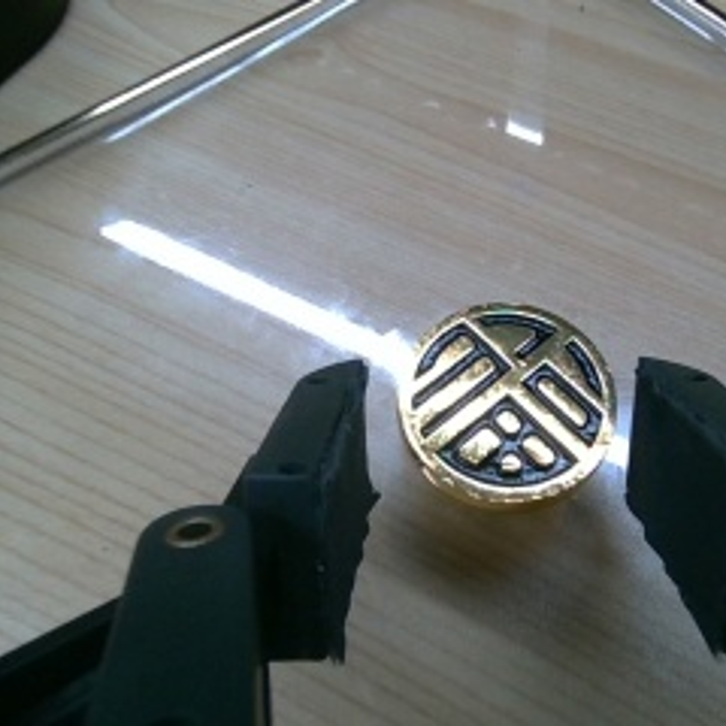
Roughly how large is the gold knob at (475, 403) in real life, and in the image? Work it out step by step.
Actual size: about 3.0 cm
Opposite edges: (400, 403), (615, 403)
Size in pixels = 615 - 400 = 215 px
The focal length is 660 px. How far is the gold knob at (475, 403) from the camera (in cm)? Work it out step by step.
Distance = focal length * actual size / size in pixels = 660 * 3.0 / 215 = 9.2 cm
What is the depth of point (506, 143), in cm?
16.0
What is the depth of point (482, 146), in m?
0.159
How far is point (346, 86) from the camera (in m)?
0.168
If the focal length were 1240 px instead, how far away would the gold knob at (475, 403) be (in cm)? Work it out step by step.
Distance = focal length * actual size / size in pixels = 1240 * 3.0 / 215 = 17.3 cm
